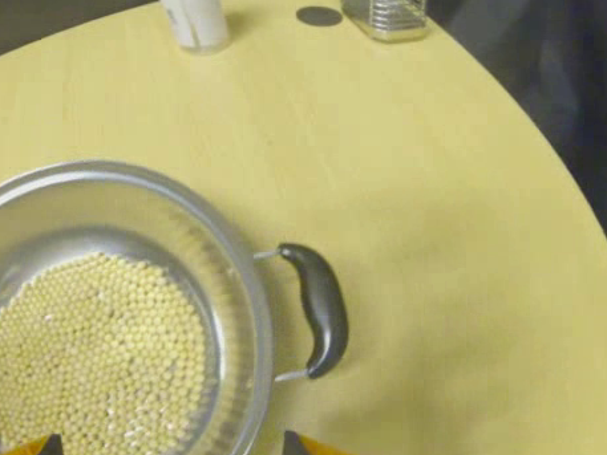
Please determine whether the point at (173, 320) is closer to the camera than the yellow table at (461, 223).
yes
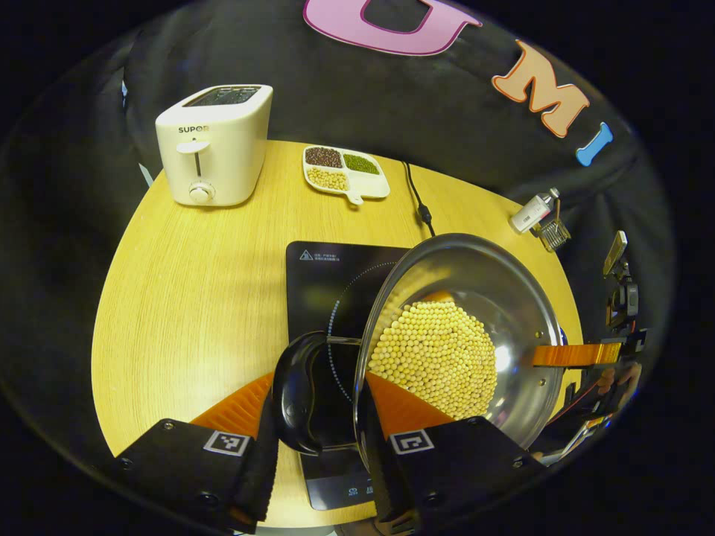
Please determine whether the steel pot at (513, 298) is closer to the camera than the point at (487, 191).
yes
